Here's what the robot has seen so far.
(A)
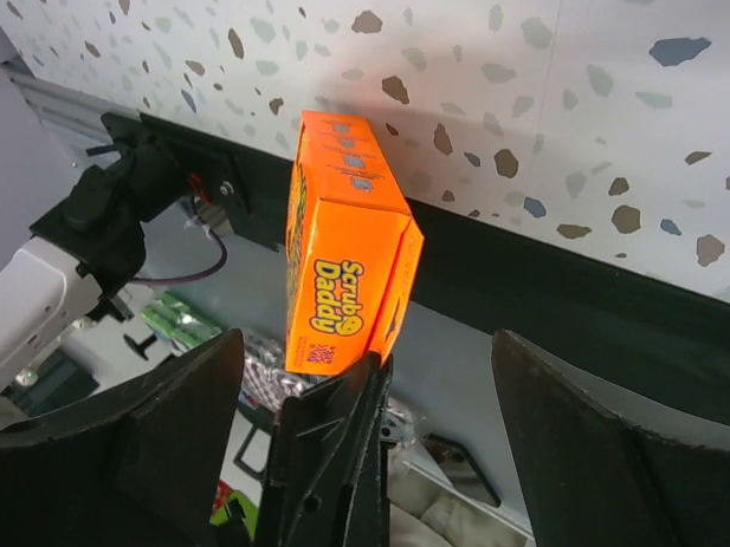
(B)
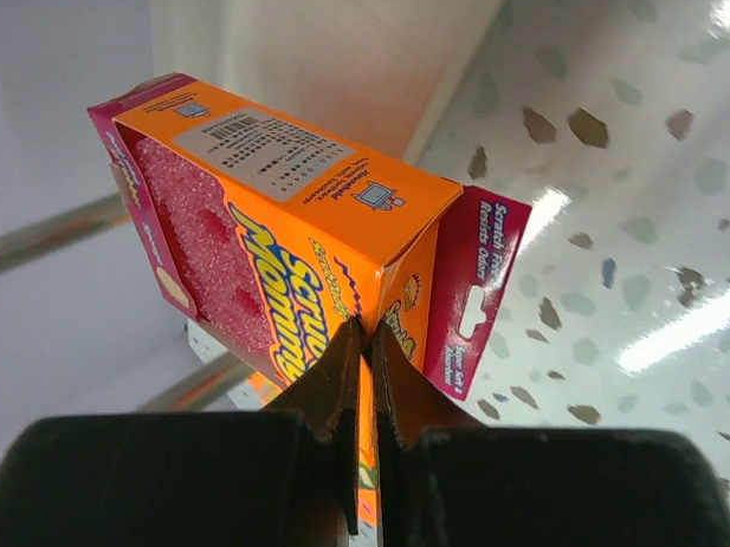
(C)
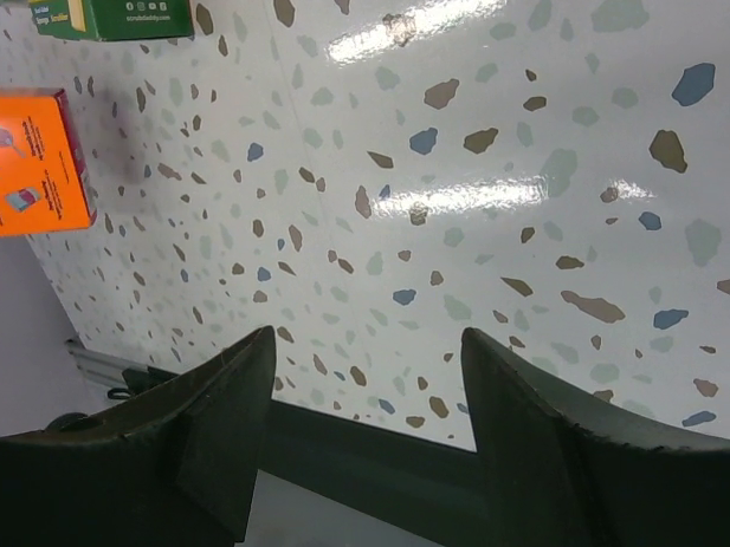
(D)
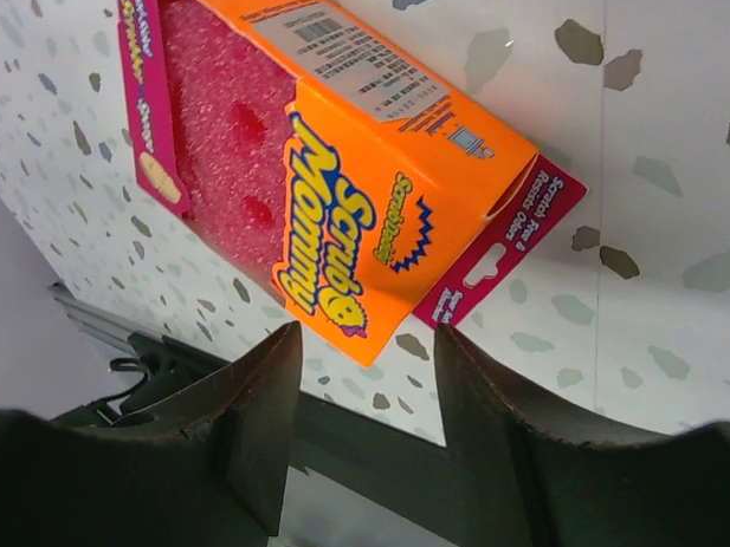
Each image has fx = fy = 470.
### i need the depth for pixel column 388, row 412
28.7cm

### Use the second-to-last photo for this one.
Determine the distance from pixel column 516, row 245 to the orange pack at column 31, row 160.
34.9cm

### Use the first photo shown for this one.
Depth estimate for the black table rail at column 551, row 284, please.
30.4cm

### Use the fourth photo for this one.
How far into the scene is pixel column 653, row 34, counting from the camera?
10.8cm

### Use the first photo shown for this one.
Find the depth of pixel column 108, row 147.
50.8cm

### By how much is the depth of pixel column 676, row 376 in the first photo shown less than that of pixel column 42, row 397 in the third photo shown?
45.1cm

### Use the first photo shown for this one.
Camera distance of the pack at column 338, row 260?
20.1cm

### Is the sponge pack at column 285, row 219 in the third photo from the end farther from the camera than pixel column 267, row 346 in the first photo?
No

